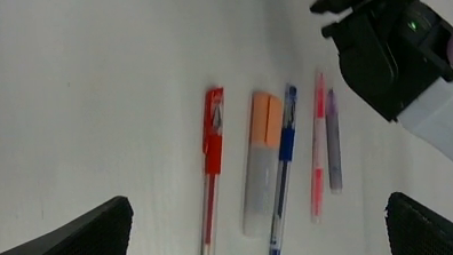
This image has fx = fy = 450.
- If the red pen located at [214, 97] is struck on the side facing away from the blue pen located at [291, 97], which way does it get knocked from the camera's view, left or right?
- Right.
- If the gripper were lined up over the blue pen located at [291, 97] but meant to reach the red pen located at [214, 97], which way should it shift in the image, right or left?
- Left.
